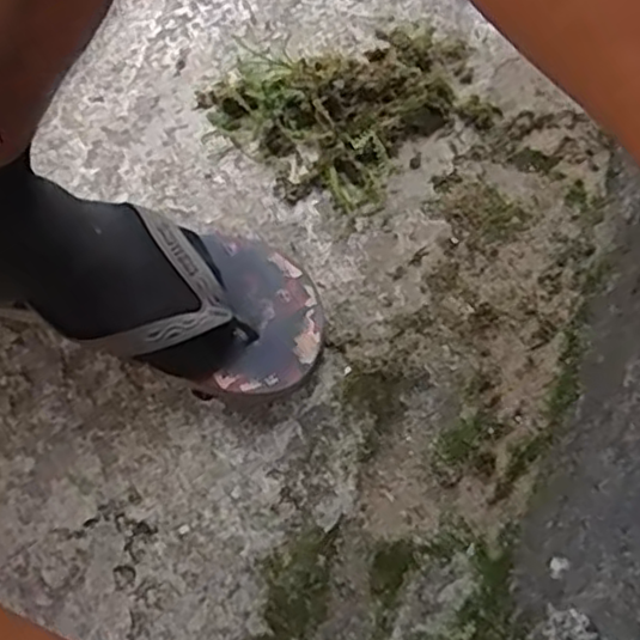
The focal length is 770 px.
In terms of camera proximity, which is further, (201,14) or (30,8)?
(201,14)

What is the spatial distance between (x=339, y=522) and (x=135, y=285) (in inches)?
7.46

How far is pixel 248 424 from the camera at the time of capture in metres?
0.50

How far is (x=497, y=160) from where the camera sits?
1.889 ft

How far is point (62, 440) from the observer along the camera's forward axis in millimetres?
498

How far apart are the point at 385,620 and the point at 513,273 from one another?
0.24 meters

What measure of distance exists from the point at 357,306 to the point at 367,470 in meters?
0.11

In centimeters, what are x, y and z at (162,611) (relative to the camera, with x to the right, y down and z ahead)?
(-9.0, 16.6, 44.9)

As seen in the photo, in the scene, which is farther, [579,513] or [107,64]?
[107,64]

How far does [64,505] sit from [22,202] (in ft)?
0.61

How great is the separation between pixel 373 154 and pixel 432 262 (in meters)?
0.10

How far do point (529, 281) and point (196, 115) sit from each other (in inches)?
11.22

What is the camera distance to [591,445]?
42.0 cm

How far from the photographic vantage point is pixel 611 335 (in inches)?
17.92

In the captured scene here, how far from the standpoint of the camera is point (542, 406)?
18.97 inches

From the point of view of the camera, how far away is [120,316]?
1.547 feet

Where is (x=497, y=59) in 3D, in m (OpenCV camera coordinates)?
(0.142, -0.209, 0.609)

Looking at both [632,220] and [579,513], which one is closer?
[579,513]

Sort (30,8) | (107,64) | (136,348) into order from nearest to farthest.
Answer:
(30,8), (136,348), (107,64)

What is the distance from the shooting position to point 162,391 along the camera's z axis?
0.51 meters

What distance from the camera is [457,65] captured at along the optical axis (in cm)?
60.9

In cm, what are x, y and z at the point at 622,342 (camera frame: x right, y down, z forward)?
(17.2, 1.3, 43.9)

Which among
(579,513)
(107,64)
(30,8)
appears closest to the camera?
(30,8)
